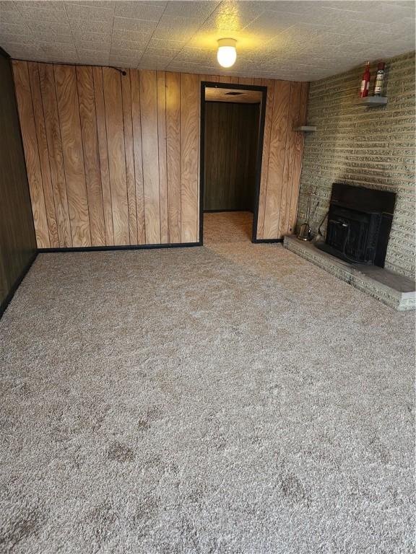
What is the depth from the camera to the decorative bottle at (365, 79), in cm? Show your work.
Edges: (367, 62), (363, 98)
Real size across the line of sight ≈ 34.5 cm
Apparent size = √((367 − 363)² + (98 − 62)²) = 36 px
Focal length ≈ 370 px
Depth = focal length × real size / apparent size = 370 × 34.5 / 36 = 354.6 cm
